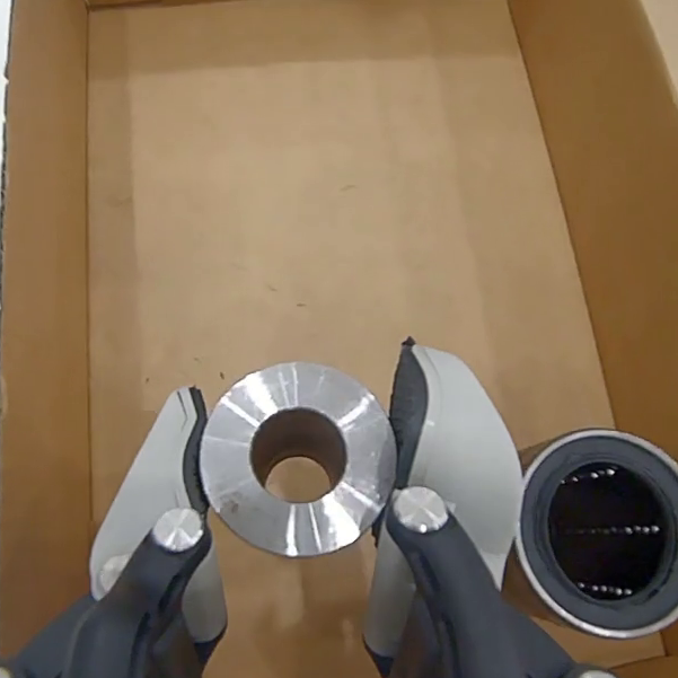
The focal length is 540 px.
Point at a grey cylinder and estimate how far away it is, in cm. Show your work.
Position in the image: (610, 547)
Opposite edges: (606, 636), (620, 433)
Apparent size = √((620 − 606)² + (636 − 433)²) = 203 px
Real size ≈ 5.0 cm
Distance = focal length × real size / apparent size = 540 × 5.0 / 203 = 13.3 cm
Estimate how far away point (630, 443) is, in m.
0.139
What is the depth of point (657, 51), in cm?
17.6
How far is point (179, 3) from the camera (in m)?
0.247
